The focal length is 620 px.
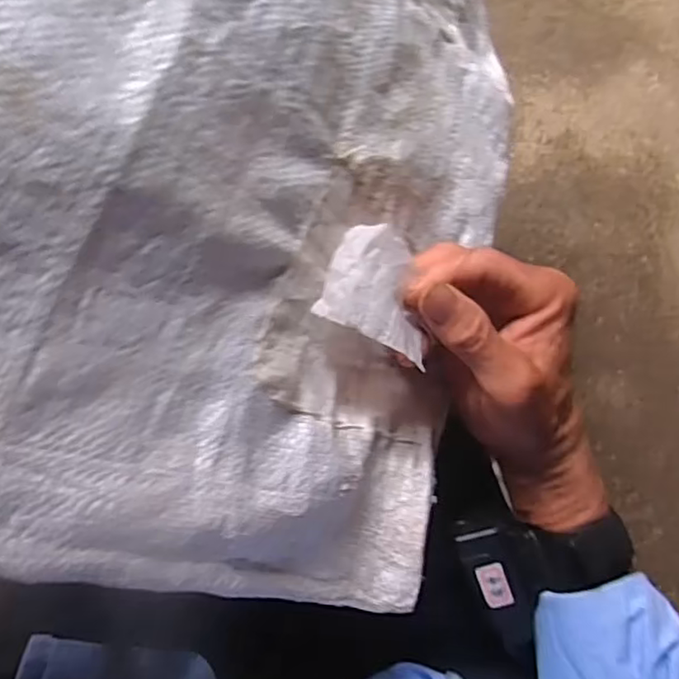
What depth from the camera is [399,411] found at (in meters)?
0.327

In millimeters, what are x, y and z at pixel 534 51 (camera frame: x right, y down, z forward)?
(256, -380, 798)

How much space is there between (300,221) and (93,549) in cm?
15.3

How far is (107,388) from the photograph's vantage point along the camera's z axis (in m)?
0.221

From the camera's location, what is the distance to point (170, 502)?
0.768 feet

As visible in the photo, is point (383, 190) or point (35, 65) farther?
point (383, 190)

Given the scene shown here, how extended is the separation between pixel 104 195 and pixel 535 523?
27.8 cm

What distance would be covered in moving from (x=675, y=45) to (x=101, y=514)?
91.1 centimetres

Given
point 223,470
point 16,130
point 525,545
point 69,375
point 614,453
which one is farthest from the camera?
point 614,453

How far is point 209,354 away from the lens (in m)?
0.247

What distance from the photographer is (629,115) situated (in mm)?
798

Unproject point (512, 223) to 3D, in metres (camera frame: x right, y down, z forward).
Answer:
(0.222, -0.149, 0.786)

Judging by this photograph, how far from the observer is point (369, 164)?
0.987 feet

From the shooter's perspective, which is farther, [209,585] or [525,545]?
[525,545]

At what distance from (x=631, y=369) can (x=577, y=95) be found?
0.362 meters

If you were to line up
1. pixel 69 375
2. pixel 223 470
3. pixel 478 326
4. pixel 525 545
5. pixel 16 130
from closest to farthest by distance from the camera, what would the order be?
1. pixel 16 130
2. pixel 69 375
3. pixel 223 470
4. pixel 478 326
5. pixel 525 545

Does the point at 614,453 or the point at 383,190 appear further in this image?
the point at 614,453

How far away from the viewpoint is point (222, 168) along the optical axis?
23.6 cm

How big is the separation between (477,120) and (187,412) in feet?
0.887

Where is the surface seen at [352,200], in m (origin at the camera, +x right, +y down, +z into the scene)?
(0.006, -0.067, 0.296)

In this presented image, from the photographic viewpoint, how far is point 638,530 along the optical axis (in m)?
0.753

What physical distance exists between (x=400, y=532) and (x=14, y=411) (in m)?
0.190

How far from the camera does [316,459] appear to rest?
0.917ft
